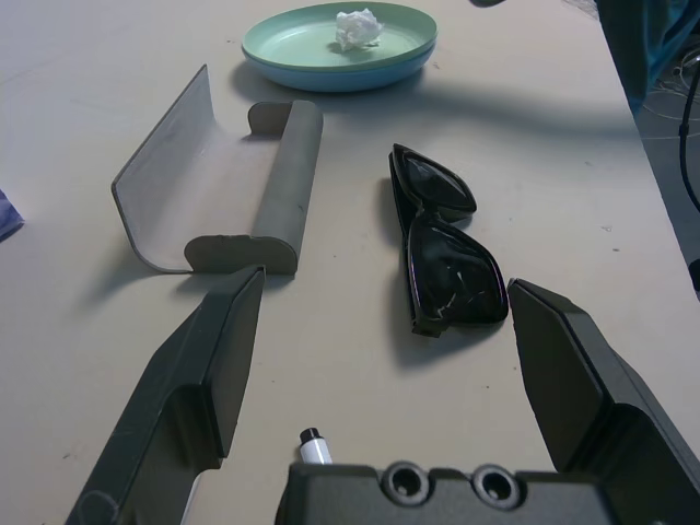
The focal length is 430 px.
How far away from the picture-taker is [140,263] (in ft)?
0.799

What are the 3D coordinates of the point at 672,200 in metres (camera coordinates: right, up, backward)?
(0.962, 0.193, -1.269)

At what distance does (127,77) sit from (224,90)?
0.113 m

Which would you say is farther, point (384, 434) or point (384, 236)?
point (384, 236)

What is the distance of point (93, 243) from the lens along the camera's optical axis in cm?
25.7

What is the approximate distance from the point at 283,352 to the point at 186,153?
160 millimetres

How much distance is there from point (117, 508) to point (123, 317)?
17.7 centimetres

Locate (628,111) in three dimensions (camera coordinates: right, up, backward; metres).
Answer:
(0.238, 0.132, -0.363)

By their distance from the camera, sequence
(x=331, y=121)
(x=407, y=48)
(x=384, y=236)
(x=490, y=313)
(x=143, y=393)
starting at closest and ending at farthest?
(x=143, y=393), (x=490, y=313), (x=384, y=236), (x=331, y=121), (x=407, y=48)

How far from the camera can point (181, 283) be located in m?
0.232

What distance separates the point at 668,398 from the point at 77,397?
0.253 meters

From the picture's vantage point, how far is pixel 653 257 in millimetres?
240

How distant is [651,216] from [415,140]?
0.547 feet

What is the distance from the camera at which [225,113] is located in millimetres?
374

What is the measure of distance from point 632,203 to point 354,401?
0.737 feet

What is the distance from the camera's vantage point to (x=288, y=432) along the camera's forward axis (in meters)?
0.173

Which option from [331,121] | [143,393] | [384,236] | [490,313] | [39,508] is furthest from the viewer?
[331,121]

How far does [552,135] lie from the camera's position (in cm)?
33.6

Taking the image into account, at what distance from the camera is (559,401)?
0.095 m

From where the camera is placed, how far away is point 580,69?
42.6 cm

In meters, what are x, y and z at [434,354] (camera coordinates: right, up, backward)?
(0.039, -0.041, -0.197)

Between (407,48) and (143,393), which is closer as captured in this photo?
(143,393)

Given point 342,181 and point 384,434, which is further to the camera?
point 342,181
